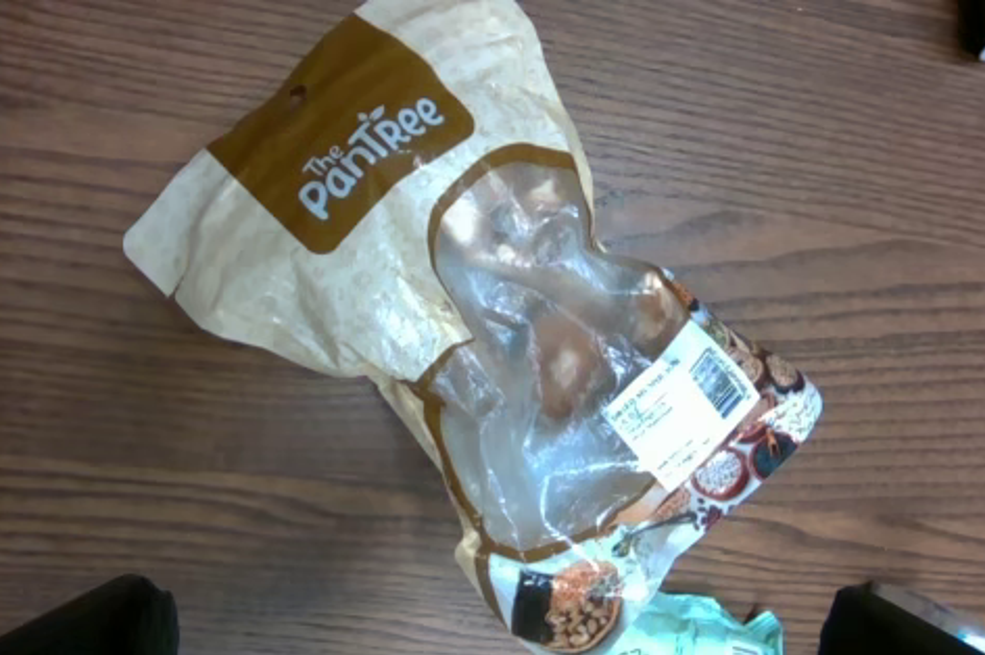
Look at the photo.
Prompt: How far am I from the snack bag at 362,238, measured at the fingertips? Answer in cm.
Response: From the fingertips, the distance to the snack bag at 362,238 comes to 13.3 cm.

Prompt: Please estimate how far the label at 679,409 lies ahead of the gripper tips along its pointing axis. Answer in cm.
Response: In the gripper's forward direction, the gap from the tips to the label at 679,409 measures 13.3 cm.

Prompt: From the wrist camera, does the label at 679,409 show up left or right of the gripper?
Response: From the hand's current position, the label at 679,409 is to the right.

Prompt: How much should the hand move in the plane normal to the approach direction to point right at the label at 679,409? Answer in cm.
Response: The sideways and vertical offset from the gripper's axis to the label at 679,409 is 6.5 cm right and 4.0 cm down.

